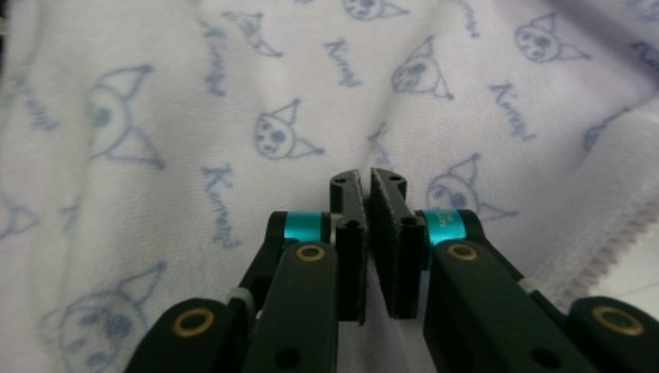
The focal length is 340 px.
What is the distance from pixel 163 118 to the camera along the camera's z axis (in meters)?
0.12

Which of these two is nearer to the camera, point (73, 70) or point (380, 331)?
point (380, 331)

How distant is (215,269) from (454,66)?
0.377 ft

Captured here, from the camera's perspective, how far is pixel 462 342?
0.06 m

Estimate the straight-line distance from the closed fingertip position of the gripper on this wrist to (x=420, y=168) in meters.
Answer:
0.03

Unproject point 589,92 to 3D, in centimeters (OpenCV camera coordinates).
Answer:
(9.6, -3.4, 12.3)

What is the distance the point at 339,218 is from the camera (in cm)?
8.3

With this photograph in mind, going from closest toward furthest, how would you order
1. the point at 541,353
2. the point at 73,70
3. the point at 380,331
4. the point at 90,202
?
the point at 541,353
the point at 380,331
the point at 90,202
the point at 73,70

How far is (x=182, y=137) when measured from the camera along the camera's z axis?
12.3 centimetres

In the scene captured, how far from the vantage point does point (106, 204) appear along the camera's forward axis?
4.30 inches

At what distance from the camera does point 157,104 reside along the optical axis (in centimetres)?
12.8

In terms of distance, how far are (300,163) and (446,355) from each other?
0.07 m

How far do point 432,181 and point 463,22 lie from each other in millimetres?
75

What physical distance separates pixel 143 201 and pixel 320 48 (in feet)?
0.29

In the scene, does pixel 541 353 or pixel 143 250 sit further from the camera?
pixel 143 250

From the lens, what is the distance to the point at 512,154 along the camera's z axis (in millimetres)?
117

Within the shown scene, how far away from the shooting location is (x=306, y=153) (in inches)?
4.64

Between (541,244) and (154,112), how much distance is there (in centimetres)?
13.4

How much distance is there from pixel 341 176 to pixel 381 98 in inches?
1.86

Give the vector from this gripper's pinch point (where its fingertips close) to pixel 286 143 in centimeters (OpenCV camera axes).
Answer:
(-2.4, -2.2, 0.8)

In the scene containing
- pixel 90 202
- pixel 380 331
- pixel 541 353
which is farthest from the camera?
pixel 90 202

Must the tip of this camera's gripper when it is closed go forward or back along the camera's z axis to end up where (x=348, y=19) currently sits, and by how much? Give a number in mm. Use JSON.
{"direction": "forward", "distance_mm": 34}

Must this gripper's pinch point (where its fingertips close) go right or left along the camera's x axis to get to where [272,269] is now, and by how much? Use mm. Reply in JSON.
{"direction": "left", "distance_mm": 21}

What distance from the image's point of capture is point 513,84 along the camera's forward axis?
127mm

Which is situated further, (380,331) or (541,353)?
(380,331)

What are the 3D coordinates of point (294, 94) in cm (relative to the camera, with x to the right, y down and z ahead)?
(-1.3, -3.5, 12.9)

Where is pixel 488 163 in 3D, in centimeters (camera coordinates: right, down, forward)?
(5.6, -0.8, 11.7)
